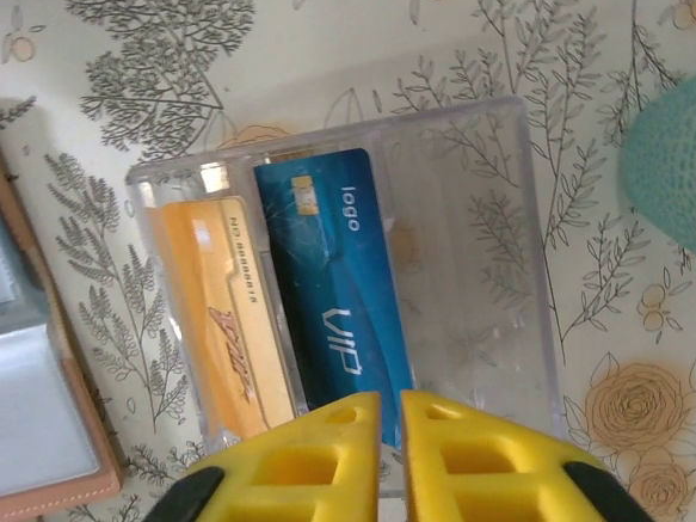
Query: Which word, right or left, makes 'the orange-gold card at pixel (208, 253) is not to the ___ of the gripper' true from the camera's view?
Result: Right.
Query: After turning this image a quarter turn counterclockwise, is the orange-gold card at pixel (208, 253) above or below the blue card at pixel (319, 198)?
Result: Below.
